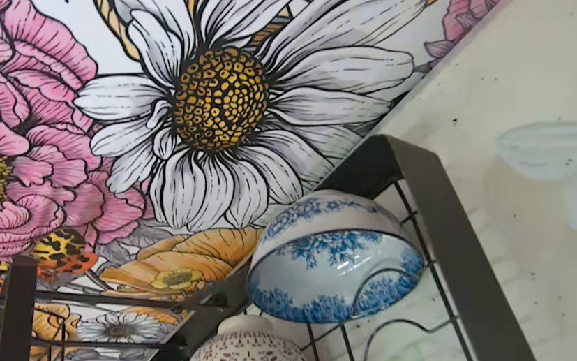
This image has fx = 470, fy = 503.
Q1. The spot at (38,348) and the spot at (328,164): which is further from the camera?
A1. Farther: the spot at (38,348)

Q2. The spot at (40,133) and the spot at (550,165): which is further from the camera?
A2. Farther: the spot at (40,133)

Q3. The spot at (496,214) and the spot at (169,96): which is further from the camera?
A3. Farther: the spot at (169,96)

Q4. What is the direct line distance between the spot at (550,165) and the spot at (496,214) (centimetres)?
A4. Close to 4.1 centimetres.

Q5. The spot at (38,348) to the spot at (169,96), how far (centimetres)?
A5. Close to 50.9 centimetres.

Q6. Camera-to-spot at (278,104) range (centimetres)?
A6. 38.6 centimetres or so.

